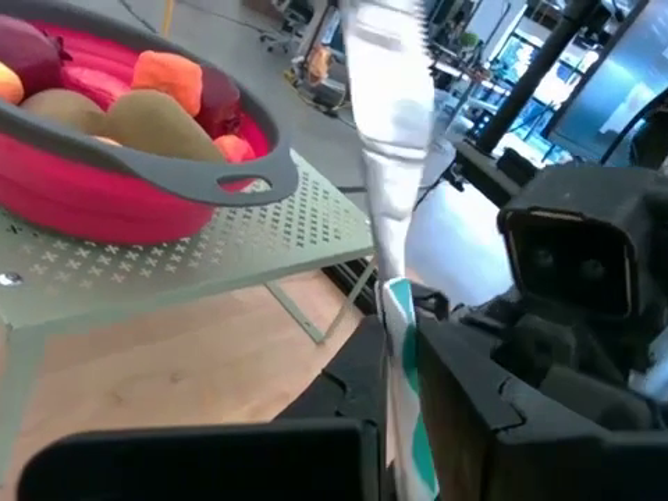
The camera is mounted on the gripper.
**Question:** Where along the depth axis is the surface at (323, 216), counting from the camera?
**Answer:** Estimated at 0.42 metres.

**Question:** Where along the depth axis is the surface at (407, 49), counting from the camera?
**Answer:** Estimated at 0.08 metres.

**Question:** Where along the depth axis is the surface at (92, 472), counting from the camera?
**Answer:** Estimated at 0.04 metres.

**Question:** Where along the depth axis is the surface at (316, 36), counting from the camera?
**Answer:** Estimated at 4.93 metres.

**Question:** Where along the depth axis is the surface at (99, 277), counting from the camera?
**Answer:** Estimated at 0.24 metres.

